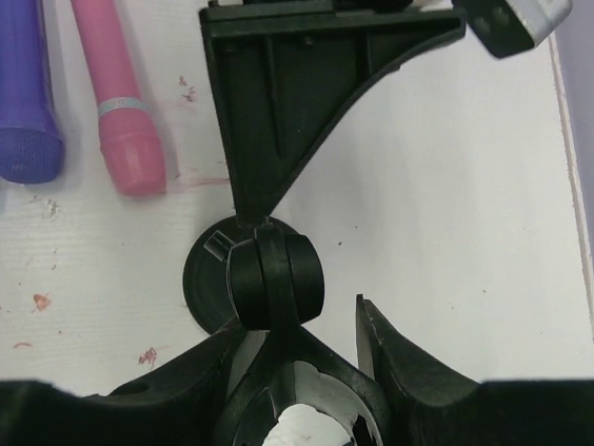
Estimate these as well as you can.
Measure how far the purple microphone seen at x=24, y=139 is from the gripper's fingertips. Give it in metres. 0.273 m, roughly.
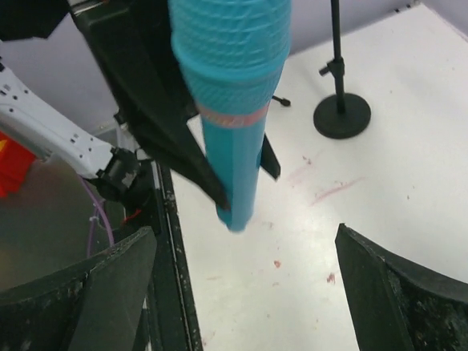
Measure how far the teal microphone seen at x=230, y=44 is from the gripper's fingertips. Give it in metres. 0.083 m, roughly.
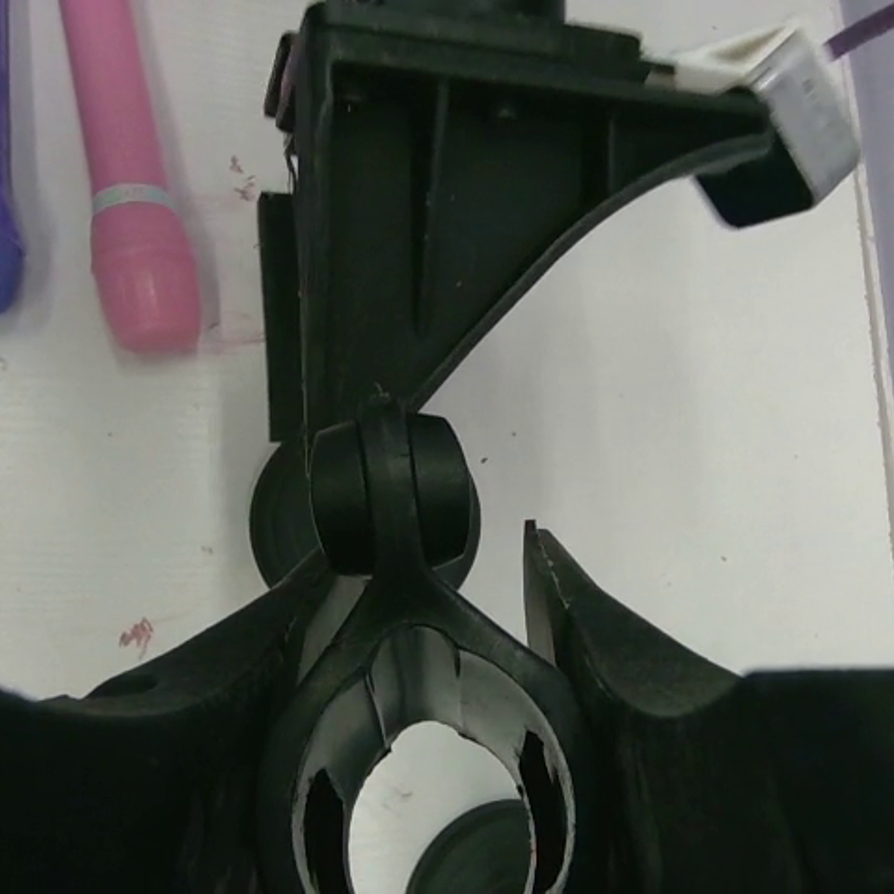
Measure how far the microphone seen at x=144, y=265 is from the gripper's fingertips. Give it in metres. 0.245 m, roughly.
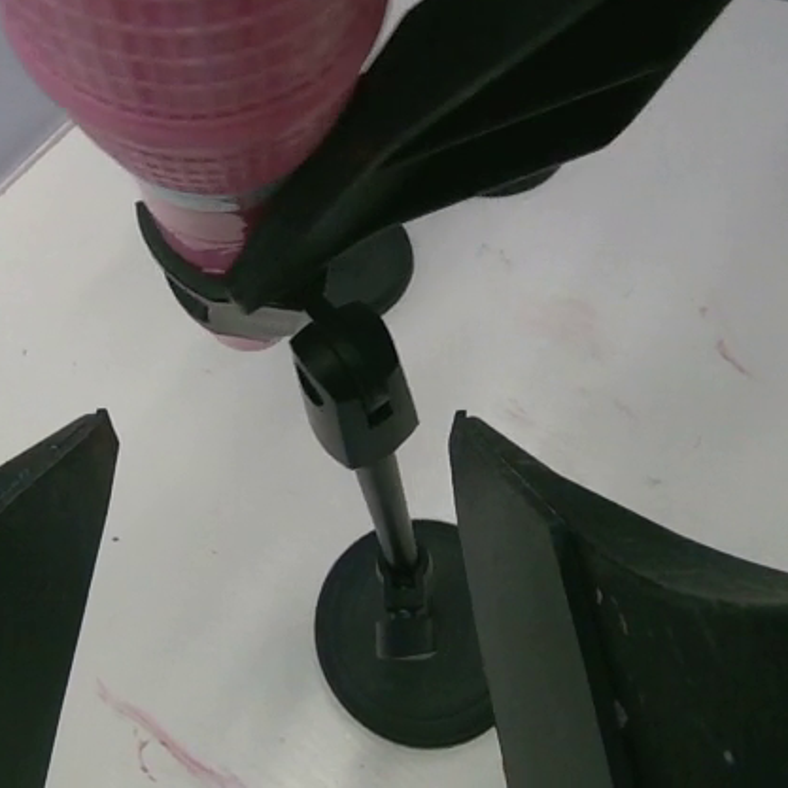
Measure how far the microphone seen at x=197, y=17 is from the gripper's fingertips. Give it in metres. 0.089 m, roughly.
